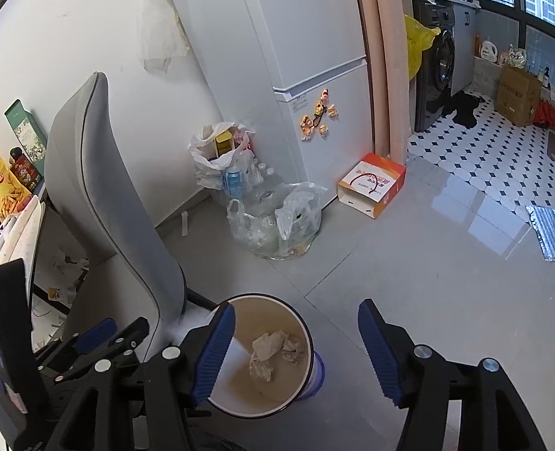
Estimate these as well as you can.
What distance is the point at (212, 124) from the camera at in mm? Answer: 1137 millimetres.
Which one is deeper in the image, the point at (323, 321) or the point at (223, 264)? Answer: The point at (223, 264).
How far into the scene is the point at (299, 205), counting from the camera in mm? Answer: 837 millimetres.
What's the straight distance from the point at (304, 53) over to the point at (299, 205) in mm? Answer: 505 millimetres.
